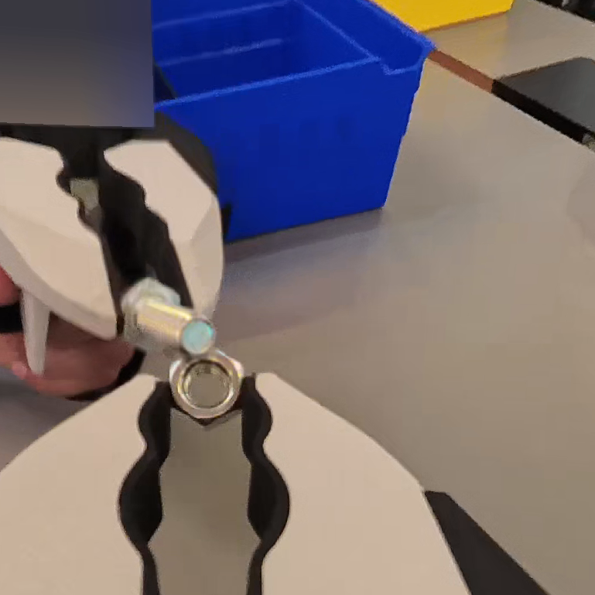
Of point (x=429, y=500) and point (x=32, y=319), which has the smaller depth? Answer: point (x=429, y=500)
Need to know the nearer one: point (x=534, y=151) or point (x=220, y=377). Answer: point (x=220, y=377)
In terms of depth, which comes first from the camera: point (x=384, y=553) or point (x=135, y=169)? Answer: point (x=384, y=553)
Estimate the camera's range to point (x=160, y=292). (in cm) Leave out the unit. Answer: 15.7
